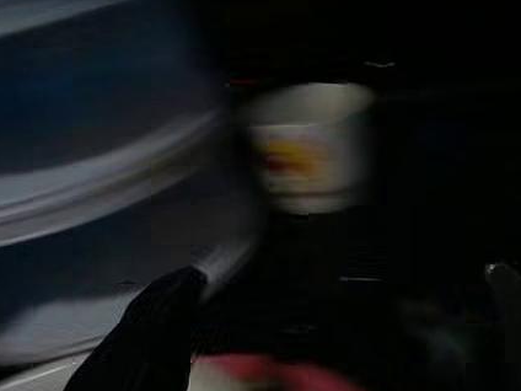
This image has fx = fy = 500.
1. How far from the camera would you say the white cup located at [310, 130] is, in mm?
361 millimeters.
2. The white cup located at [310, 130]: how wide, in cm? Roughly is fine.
9 centimeters.
